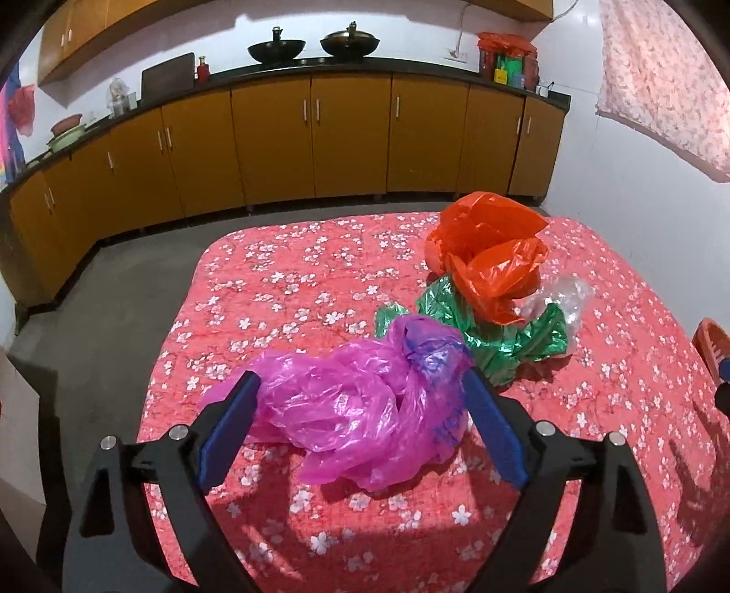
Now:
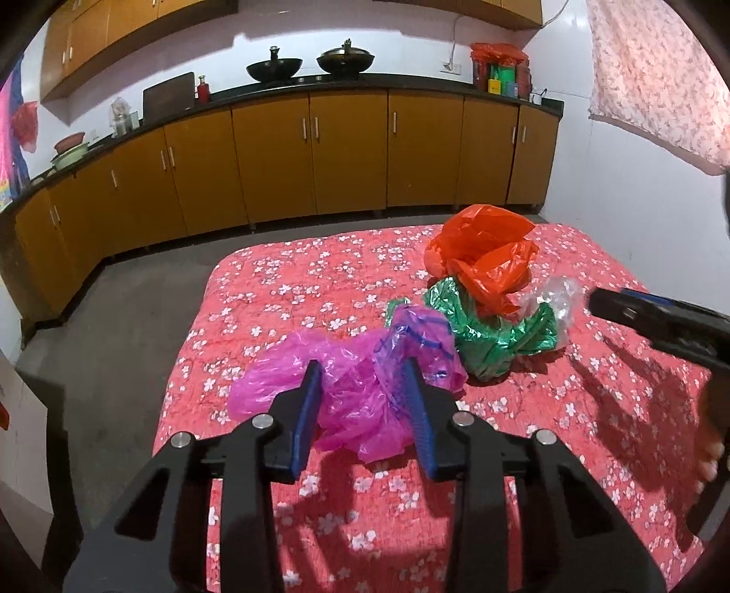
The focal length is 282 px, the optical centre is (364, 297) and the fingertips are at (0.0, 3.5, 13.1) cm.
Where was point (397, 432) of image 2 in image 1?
[414, 454]
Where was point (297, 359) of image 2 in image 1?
[287, 363]
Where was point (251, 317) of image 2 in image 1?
[240, 308]
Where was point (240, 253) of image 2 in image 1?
[232, 236]
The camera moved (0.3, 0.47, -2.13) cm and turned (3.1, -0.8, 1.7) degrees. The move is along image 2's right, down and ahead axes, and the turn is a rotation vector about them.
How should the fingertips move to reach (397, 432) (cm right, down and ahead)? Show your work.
Same point in image 1: (414, 454)
Lens distortion: too large to triangulate
Depth ≈ 10.9 cm
Right of the camera ≈ 1.4 cm
Down from the camera ≈ 5.7 cm
Offset = (right, down, depth) - fingertips = (1.4, 5.7, 10.9) - (0.0, 3.5, 13.1) = (1.4, 2.2, -2.2) cm
Between the fingers? maybe
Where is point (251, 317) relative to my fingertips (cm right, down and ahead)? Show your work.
Same point in image 1: (240, 308)
Lens distortion: too large to triangulate
Depth ≈ 22.5 cm
Right of the camera ≈ -9.6 cm
Down from the camera ≈ 1.7 cm
Offset = (right, down, depth) - fingertips = (-9.6, 1.7, 22.5) - (0.0, 3.5, 13.1) = (-9.6, -1.8, 9.4) cm
Between the fingers? no
